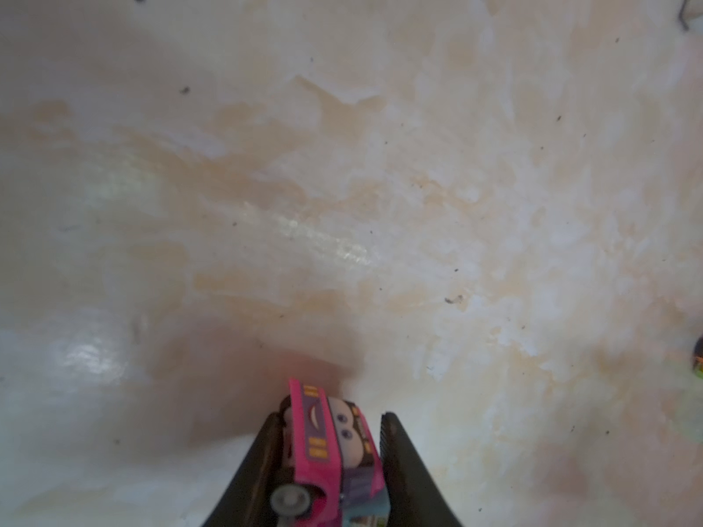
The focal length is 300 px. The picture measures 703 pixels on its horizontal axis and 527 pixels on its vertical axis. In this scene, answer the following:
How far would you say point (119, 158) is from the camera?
66 mm

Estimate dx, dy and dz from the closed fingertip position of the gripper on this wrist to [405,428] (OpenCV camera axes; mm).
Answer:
(29, 17, 33)

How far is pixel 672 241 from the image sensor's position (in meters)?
0.192

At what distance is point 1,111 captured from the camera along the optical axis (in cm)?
5.5

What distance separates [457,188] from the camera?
112 millimetres

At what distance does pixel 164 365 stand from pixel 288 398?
39 millimetres

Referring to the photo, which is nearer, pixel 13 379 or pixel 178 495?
pixel 13 379

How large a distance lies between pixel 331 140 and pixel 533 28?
8.8cm

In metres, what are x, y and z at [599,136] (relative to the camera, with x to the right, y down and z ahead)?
(0.111, -0.054, 0.140)

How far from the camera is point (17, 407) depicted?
0.221 ft

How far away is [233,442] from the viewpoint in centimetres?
9.5

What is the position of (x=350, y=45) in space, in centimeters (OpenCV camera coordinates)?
(0.0, -5.9, 8.3)

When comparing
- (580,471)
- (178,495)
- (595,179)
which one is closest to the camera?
(178,495)

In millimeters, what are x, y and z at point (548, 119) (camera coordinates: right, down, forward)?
(79, -55, 124)

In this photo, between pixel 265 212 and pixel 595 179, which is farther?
pixel 595 179

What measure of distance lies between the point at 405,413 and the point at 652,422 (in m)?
0.244

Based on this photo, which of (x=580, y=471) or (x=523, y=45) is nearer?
(x=523, y=45)

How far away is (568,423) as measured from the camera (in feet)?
0.617

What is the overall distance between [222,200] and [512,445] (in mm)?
186

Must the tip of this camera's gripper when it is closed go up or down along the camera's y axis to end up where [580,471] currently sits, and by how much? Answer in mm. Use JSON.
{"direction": "down", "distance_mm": 80}

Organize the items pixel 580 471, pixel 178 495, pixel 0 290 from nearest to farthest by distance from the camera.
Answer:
1. pixel 0 290
2. pixel 178 495
3. pixel 580 471

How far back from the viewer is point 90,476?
0.078m

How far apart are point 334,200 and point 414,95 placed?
4.1cm

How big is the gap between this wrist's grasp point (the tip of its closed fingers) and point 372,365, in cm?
2.5

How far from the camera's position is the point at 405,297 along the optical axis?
0.112m

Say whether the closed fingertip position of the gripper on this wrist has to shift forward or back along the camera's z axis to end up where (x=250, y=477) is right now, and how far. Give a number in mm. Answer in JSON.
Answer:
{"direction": "back", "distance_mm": 29}

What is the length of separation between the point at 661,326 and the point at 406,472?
9.39 inches
